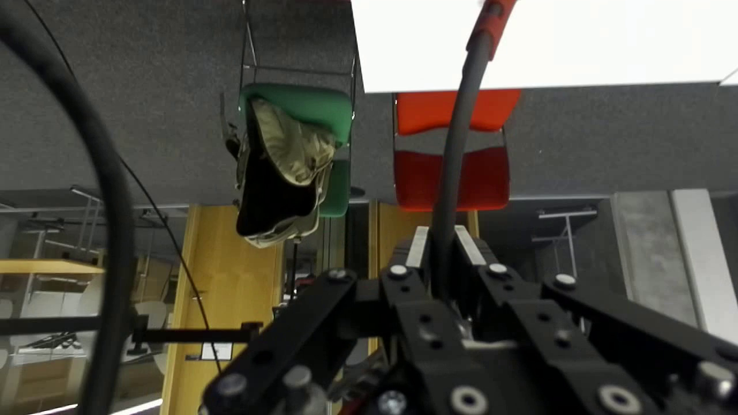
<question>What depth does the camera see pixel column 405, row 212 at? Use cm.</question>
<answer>about 428.6 centimetres</answer>
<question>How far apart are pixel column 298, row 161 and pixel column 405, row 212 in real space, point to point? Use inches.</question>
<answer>about 114.9 inches</answer>
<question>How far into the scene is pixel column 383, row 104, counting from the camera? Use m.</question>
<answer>about 2.363 metres</answer>
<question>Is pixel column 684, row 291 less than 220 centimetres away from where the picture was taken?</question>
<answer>no</answer>
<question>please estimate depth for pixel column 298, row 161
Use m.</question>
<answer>about 1.462 metres</answer>
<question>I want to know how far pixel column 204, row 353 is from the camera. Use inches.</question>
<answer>about 153.0 inches</answer>
